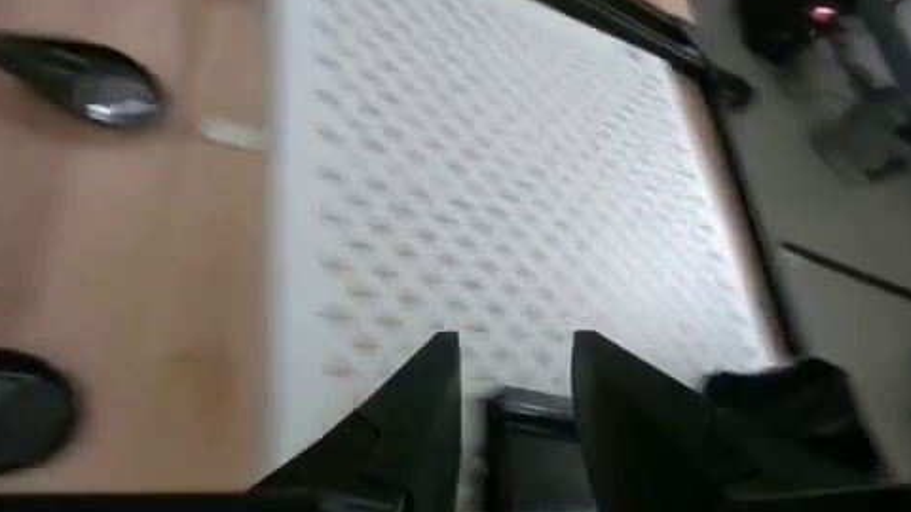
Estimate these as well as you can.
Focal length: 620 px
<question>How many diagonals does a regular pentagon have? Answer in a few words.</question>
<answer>Five diagonals</answer>
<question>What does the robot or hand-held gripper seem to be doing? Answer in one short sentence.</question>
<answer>It seems to be moving over a table with a white patterned sheet or board on it, perhaps to handle something there.</answer>
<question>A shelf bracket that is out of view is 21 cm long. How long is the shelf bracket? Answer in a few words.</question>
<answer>21 cm</answer>
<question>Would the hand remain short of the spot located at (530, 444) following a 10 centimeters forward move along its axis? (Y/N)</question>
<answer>N</answer>
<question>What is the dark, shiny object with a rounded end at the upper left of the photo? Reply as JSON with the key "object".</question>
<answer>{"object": "a dark, shiny, rounded object, possibly a computer mouse or a spoon"}</answer>
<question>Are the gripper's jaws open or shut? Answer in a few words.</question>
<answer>Open, with a gap between</answer>
